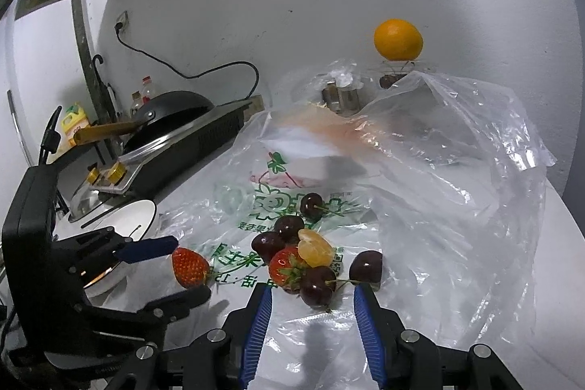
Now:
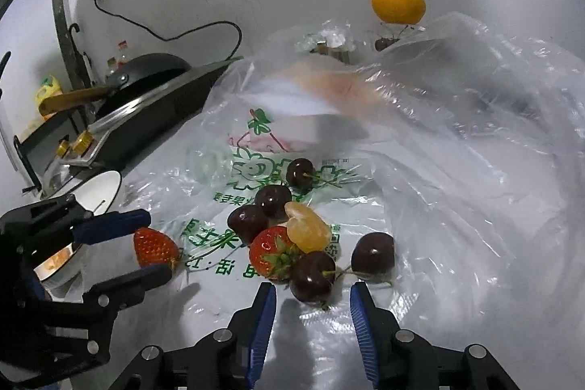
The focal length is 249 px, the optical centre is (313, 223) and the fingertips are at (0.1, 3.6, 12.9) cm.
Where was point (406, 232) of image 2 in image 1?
[393, 249]
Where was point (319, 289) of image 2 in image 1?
[324, 296]
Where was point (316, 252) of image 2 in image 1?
[321, 267]
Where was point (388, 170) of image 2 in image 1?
[382, 200]
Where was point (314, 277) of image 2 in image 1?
[318, 285]
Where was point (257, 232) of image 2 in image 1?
[275, 252]
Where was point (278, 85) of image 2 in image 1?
[291, 132]
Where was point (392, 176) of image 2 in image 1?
[384, 205]
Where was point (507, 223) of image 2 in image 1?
[474, 233]
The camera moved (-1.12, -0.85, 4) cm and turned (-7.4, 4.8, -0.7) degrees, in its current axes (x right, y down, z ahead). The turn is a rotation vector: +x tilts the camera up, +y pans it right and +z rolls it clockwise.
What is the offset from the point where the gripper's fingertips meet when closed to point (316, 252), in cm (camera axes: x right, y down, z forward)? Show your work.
In image 1: (321, 267)
Lens distortion: small
Without the rotation = (321, 267) rotated by (7.4, -4.8, 0.7) degrees = (300, 234)
Disparity in y = 234 - 252 = -18 px
Pixels from centre = 234 - 223 = 11 px
Depth = (focal length * move down - pixels from centre * move ahead) / disparity = (249 * (-0.85) - 11 * 4) / (-18) = (-211.65 - 44) / (-18) = -255.65 / (-18) = 14.2 cm
Right of the camera = (x - centre x) * depth / focal length = (316 - 313) * 14.2 / 249 = 0.2 cm
Down from the camera = (y - centre y) * depth / focal length = (252 - 223) * 14.2 / 249 = 1.7 cm
Offset = (right, down, depth) - fingertips = (0.2, 1.7, 14.2) - (0.1, 3.6, 12.9) = (0.1, -1.9, 1.3) cm
Between the fingers? no
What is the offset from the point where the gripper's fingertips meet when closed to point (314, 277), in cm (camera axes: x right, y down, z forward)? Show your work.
In image 1: (318, 285)
Lens distortion: small
Without the rotation = (318, 285) rotated by (7.4, -4.8, 0.7) degrees = (297, 252)
Disparity in y = 252 - 277 = -25 px
Pixels from centre = 252 - 223 = 29 px
Depth = (focal length * move down - pixels from centre * move ahead) / disparity = (249 * (-0.85) - 29 * 4) / (-25) = (-211.65 - 116) / (-25) = -327.65 / (-25) = 13.1 cm
Right of the camera = (x - centre x) * depth / focal length = (314 - 313) * 13.1 / 249 = 0.1 cm
Down from the camera = (y - centre y) * depth / focal length = (277 - 223) * 13.1 / 249 = 2.8 cm
Offset = (right, down, depth) - fingertips = (0.1, 2.8, 13.1) - (0.1, 3.6, 12.9) = (0.0, -0.8, 0.2) cm
Between the fingers? yes
